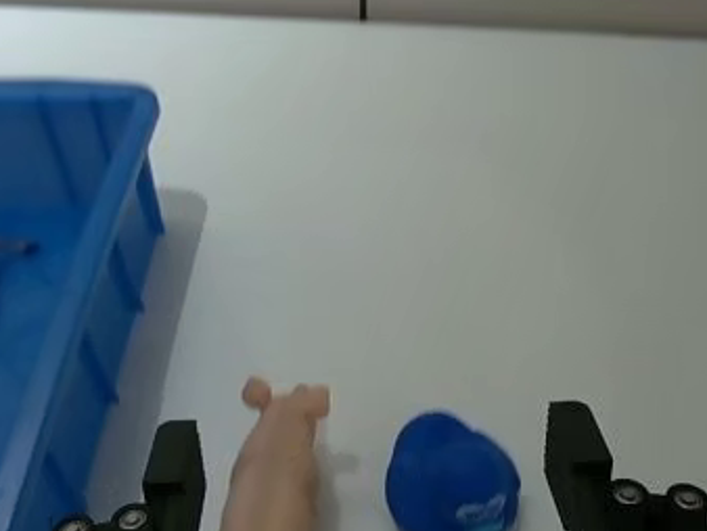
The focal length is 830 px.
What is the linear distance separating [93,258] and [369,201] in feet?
0.516

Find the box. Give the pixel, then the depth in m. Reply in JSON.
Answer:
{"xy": [120, 291], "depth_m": 0.335}

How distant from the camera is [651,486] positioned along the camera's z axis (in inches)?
12.07

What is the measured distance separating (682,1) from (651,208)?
16.8 cm

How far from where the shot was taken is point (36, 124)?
364 mm

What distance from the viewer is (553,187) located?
41.2cm

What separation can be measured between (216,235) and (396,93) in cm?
13.9

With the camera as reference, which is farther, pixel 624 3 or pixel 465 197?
pixel 624 3

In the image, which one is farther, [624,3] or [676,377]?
[624,3]

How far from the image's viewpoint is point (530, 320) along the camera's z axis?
35.8cm

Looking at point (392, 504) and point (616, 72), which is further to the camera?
point (616, 72)

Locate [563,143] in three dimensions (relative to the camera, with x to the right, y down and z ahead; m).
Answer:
(0.111, -0.065, 0.432)

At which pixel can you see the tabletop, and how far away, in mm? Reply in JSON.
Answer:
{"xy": [689, 210], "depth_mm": 400}

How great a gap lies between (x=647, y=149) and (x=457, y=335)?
16.0cm

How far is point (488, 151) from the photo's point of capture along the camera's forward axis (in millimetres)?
428

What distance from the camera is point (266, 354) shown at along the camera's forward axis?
0.347 metres

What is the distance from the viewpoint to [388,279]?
375 millimetres

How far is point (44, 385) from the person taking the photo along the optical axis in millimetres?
256

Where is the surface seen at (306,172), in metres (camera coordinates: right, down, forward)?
(-0.024, -0.048, 0.421)
